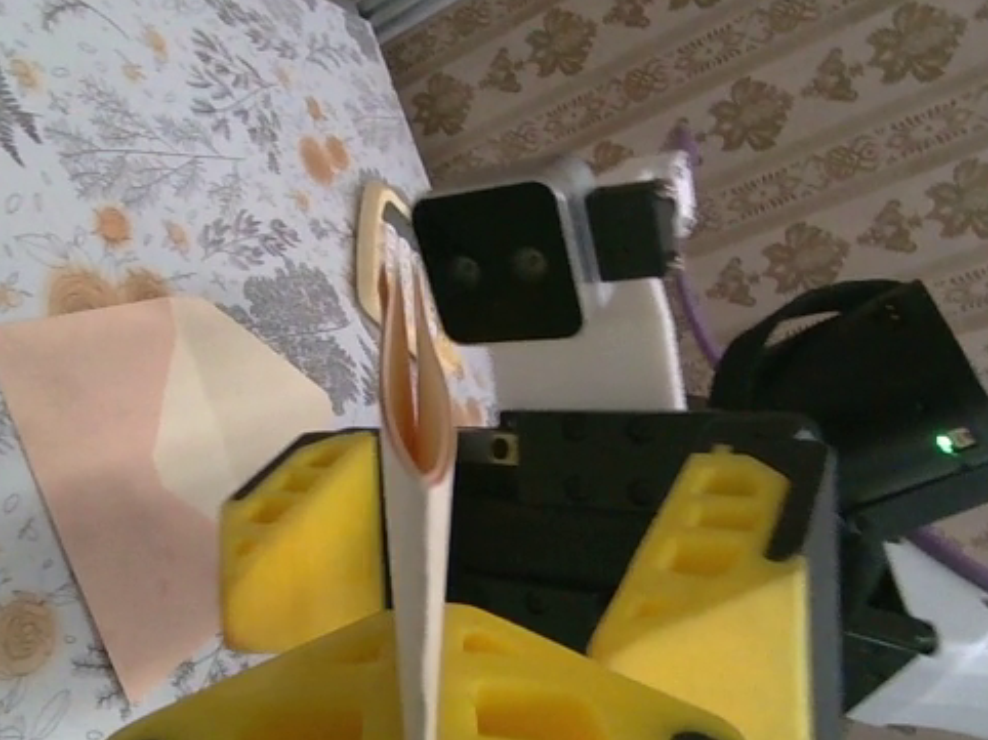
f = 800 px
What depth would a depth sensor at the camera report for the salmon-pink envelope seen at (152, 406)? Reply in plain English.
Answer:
The camera is separated from the salmon-pink envelope seen at (152, 406) by 0.382 m.
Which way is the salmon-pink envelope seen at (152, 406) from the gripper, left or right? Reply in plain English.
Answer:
The side of the gripper that the salmon-pink envelope seen at (152, 406) is on is the left.
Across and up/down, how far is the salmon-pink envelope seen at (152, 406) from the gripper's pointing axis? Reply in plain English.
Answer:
Aligning the claw with the salmon-pink envelope seen at (152, 406) in the gripper's frame takes 0.122 m to the left and 0.117 m down.
